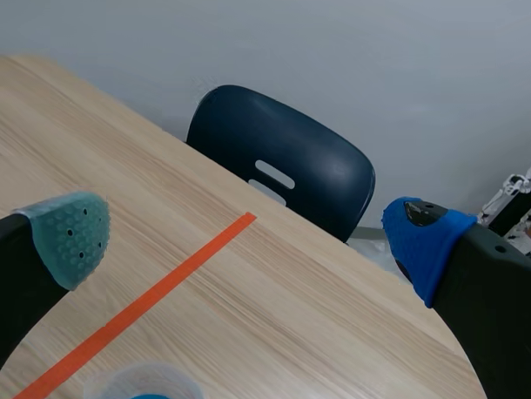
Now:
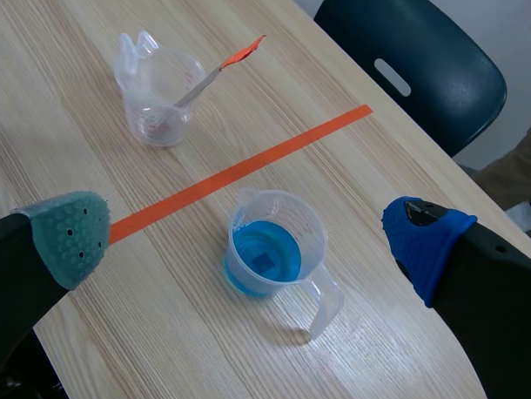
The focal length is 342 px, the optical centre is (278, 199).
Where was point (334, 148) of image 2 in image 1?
[222, 270]
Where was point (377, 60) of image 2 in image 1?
[257, 162]
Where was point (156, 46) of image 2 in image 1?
out of view
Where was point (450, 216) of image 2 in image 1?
on the gripper
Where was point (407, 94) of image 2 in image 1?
[292, 187]
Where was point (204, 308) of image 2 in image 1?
out of view
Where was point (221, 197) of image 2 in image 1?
[87, 375]
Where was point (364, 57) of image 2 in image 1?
[243, 163]
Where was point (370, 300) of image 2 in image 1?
out of view
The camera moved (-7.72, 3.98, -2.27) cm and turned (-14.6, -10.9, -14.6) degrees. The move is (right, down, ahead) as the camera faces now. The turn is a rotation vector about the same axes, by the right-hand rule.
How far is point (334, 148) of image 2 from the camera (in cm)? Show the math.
Match in image 1: (222, 270)
Lens distortion: small
Corrected for the turn = (222, 270) rotated by (14.6, 10.9, 14.6) degrees = (283, 174)
Disparity in x = 283 - 334 = -51 px
Pixels from centre = 283 - 278 = 5 px
Depth = (focal length × move right - pixels from centre × move ahead) / disparity = (342 × (-7.72) - 5 × (-2.27)) / (-51) = (-2640.24 - (-11.35)) / (-51) = -2628.89 / (-51) = 51.5 cm
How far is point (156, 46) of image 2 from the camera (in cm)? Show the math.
Match in image 1: out of view, so can't triangulate
Depth ≈ 38.4 cm
